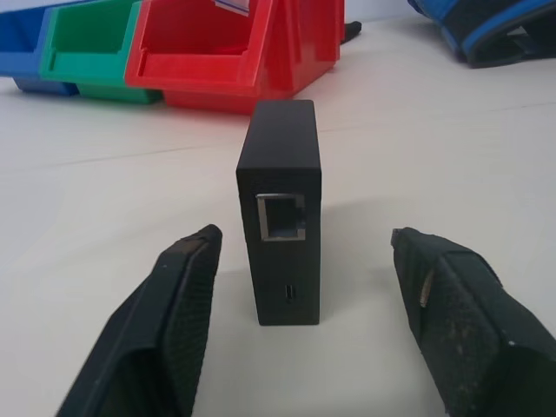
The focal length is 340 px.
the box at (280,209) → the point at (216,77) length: 182 mm
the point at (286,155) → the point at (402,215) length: 81 mm
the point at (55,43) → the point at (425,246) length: 410 mm
